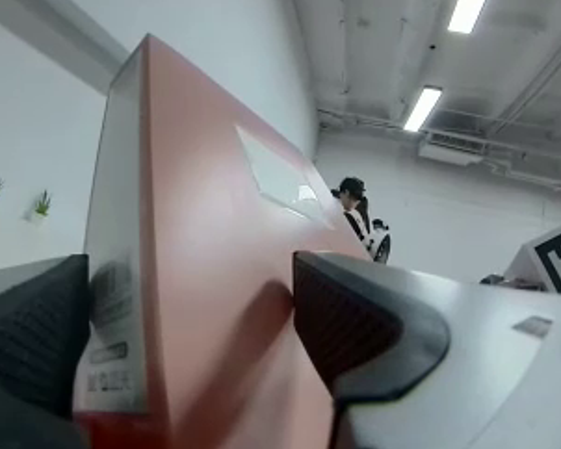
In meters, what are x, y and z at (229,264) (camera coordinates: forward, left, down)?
(0.116, 0.020, 0.016)

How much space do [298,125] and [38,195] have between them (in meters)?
3.196

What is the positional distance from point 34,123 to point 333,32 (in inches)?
115.85

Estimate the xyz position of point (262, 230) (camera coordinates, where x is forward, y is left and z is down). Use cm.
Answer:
(13.8, 0.8, 0.3)

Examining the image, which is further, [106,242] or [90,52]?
[90,52]

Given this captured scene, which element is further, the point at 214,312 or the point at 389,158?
the point at 389,158

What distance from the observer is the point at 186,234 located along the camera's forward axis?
0.104 meters

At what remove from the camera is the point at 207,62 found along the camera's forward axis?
1.235 meters

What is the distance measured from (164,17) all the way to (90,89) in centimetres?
43.8

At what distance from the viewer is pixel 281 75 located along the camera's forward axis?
94.44 inches

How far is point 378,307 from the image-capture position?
91 millimetres

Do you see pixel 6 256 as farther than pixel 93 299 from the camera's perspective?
Yes

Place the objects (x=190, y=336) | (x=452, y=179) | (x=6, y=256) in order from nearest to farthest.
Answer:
(x=190, y=336) → (x=6, y=256) → (x=452, y=179)

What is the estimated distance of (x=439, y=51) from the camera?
2.788 metres

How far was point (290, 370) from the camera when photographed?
12.6cm

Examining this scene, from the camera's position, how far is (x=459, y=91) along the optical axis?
3.473 m

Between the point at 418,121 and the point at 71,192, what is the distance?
13.066 feet

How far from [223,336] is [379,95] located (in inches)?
179.78

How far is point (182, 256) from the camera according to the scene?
0.101 metres

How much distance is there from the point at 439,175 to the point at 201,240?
5732 millimetres

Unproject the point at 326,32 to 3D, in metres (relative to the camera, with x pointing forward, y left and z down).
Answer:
(2.599, -0.605, -1.985)

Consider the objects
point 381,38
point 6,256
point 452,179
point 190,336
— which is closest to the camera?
point 190,336

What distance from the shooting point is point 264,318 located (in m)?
0.123
